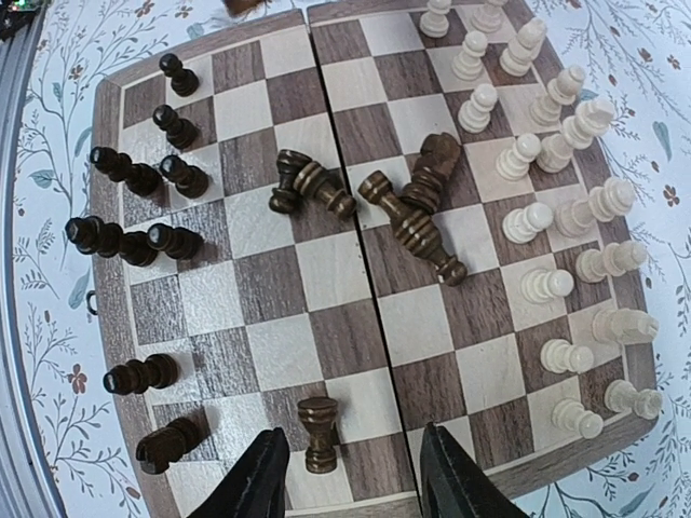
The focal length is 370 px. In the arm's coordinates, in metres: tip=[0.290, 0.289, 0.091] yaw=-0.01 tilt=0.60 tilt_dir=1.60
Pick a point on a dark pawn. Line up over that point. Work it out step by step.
Dark pawn: at (184, 80)
Going straight down, the gripper lands at: (355, 399)
Error right in the image ≈ -0.088 m
Error up in the image ≈ 0.158 m
Image right, in the arm's axes = (cos(yaw), sin(yaw)) = (cos(-0.01), sin(-0.01)) = (1.000, -0.010)
Image up, in the arm's axes = (-sin(yaw), cos(yaw)) = (0.010, 1.000)
Move = error right · image right + error up · image up = -0.088 · (1.000, -0.010) + 0.158 · (0.010, 1.000) = (-0.086, 0.159) m
Target = tip + move = (0.290, 0.289) + (-0.086, 0.159) = (0.204, 0.448) m
Length of the move = √((-0.086)² + 0.159²) = 0.181 m
Lined up already (within 0.02 m)? 0.181 ≥ 0.02, so no
